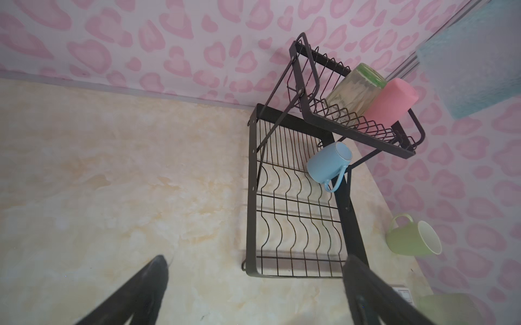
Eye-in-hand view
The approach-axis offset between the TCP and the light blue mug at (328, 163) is 0.37m.
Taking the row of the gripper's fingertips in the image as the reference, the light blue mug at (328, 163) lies above it.
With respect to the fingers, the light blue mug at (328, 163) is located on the right.
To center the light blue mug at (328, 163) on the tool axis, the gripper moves 0.20m right and 0.13m down.
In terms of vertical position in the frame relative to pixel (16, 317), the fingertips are further up.
